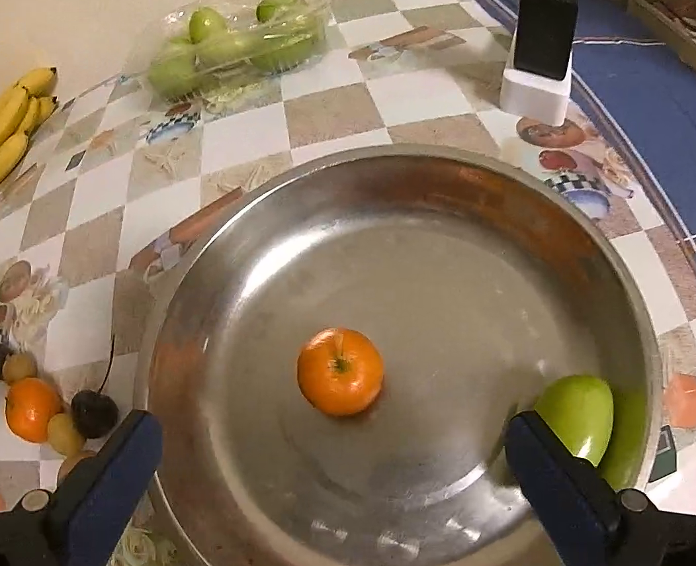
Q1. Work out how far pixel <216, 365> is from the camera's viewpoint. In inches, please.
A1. 7.9

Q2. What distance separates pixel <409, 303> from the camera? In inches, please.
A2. 8.0

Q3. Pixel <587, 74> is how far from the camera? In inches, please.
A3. 10.8

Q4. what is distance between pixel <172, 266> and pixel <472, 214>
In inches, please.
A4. 7.2

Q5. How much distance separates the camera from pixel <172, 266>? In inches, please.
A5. 9.4

